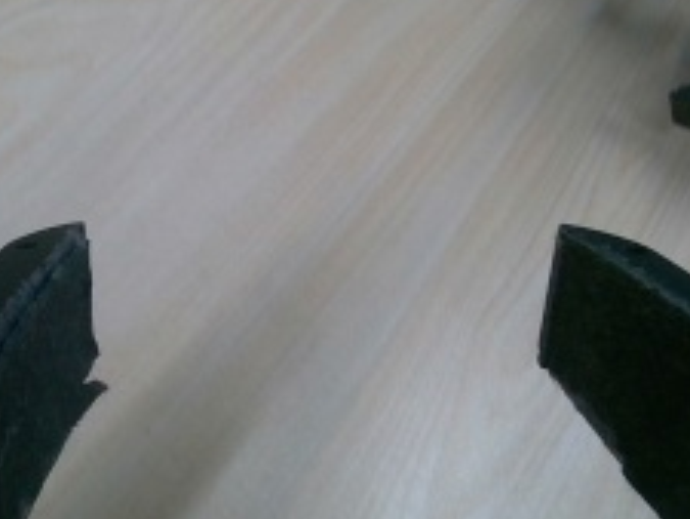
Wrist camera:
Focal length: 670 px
larger camera distance pixel (50, 207) or pixel (72, 290) ... Pixel (50, 207).
depth reading for pixel (182, 431) ... 16 cm.
pixel (489, 268)-pixel (108, 195) closer to camera ... Pixel (108, 195).
pixel (501, 351) range from camera ... 21 cm.
line length pixel (50, 207) to pixel (182, 431) ... 7 cm.
camera range to pixel (75, 188) ... 18 cm.
pixel (75, 188) to pixel (501, 351) straight line ... 13 cm.
